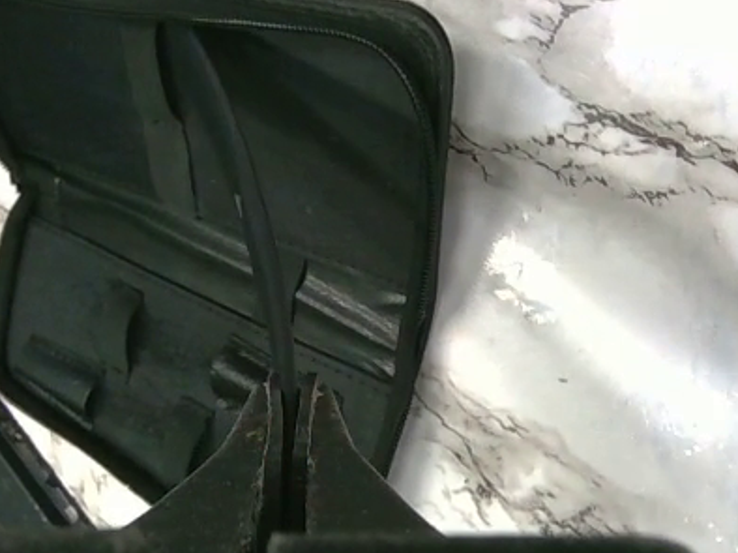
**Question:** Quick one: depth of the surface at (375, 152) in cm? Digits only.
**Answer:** 23.1

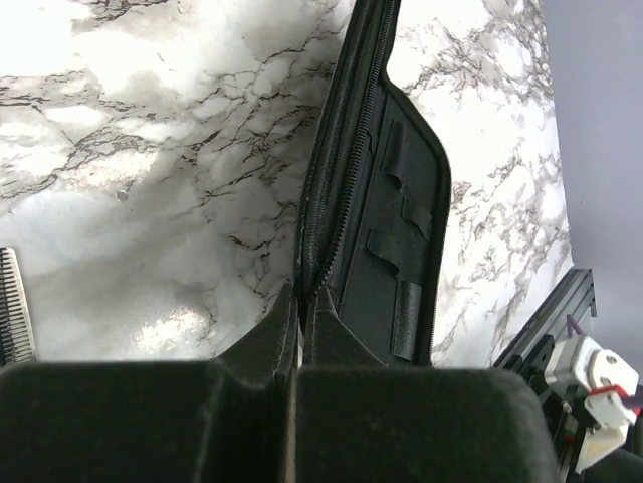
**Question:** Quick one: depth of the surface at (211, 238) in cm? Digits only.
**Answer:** 21.6

